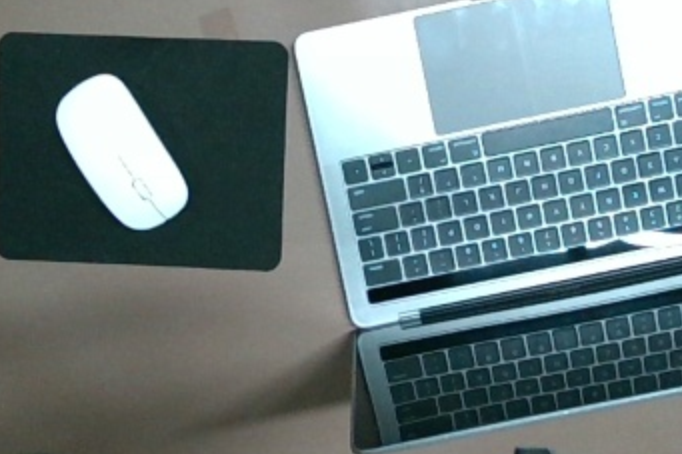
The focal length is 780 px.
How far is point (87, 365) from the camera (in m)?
0.559
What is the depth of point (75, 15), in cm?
54.2
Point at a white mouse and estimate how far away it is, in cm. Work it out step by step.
Position in the image: (121, 157)
Edges: (76, 85), (162, 222)
Size in the image = sqrt((162 - 76)^2 + (222 - 85)^2) = 162 px
True size ≈ 11.1 cm
Distance = focal length * true size / size in the image = 780 * 11.1 / 162 = 53.4 cm
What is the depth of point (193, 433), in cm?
56.1
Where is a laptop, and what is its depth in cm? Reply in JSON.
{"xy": [539, 147], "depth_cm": 53.8}
